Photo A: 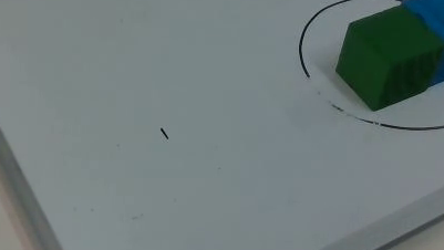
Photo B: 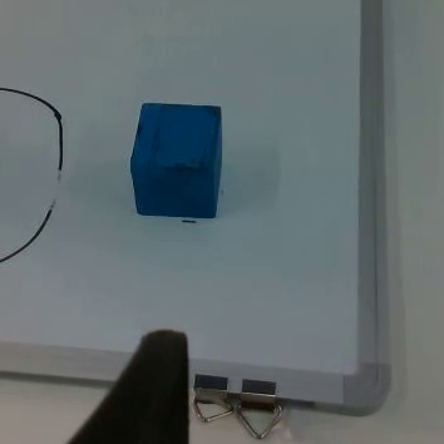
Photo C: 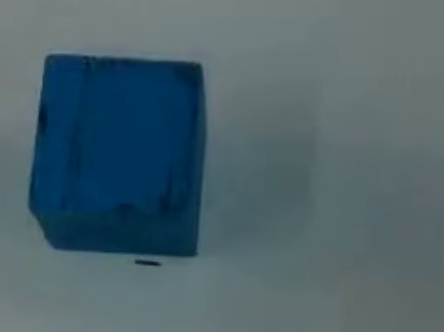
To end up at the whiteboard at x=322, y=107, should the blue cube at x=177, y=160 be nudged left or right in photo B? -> Right
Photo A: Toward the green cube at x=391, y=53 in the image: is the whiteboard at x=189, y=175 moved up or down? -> Up
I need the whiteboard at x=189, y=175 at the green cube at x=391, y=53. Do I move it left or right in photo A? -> Right
